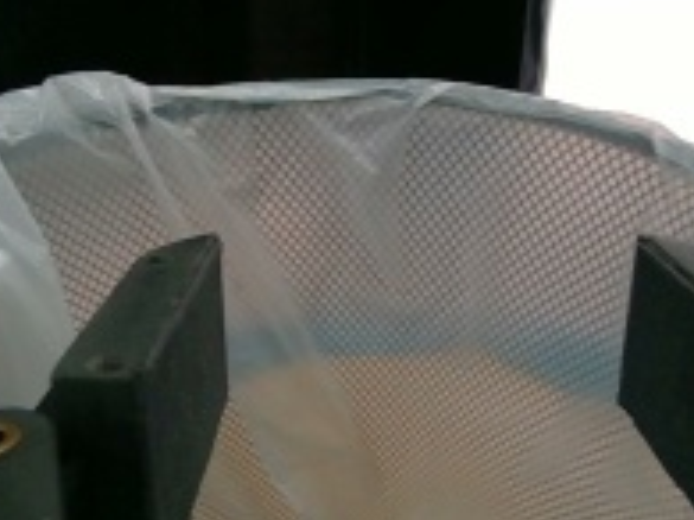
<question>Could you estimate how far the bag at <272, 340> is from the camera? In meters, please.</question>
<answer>0.279 m</answer>
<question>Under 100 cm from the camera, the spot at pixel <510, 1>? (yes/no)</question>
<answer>No</answer>
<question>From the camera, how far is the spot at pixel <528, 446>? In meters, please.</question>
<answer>0.281 m</answer>
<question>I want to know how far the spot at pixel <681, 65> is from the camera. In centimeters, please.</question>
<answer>156.1 cm</answer>
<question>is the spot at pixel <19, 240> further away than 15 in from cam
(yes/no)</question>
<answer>No</answer>
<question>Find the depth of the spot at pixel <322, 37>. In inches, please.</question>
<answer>57.7 in</answer>
